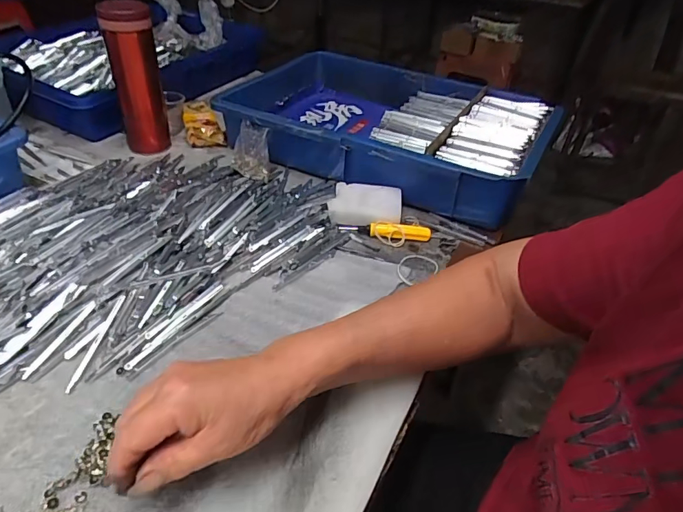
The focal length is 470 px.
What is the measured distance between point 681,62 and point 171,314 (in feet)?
5.959

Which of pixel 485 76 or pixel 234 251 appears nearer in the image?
pixel 234 251

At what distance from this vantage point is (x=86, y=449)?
12.80 inches

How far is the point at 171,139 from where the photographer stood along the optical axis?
689 millimetres

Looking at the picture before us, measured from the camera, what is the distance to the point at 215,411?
0.867 feet

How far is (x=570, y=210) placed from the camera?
1539 mm

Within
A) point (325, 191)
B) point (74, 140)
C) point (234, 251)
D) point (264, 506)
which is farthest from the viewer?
point (74, 140)

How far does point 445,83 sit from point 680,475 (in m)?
0.622

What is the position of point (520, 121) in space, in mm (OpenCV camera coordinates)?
(236, -178, 619)

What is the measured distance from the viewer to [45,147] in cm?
63.0

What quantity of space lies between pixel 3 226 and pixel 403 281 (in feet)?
1.330

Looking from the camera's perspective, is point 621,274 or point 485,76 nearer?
point 621,274

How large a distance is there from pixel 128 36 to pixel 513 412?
3.325 ft

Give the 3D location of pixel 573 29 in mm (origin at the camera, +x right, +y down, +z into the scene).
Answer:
(757, -737, 1526)

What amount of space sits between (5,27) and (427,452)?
2.022 m

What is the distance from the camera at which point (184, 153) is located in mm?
663

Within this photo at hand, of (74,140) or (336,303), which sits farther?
(74,140)

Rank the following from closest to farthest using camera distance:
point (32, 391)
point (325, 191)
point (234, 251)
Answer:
point (32, 391), point (234, 251), point (325, 191)

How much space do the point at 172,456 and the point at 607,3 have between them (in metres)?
1.863

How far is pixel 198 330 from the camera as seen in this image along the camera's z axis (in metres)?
0.413

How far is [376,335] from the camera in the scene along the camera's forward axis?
0.319 metres

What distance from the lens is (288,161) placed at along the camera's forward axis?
62.7 cm

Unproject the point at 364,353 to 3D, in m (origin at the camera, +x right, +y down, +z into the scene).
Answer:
(0.015, 0.065, 0.313)
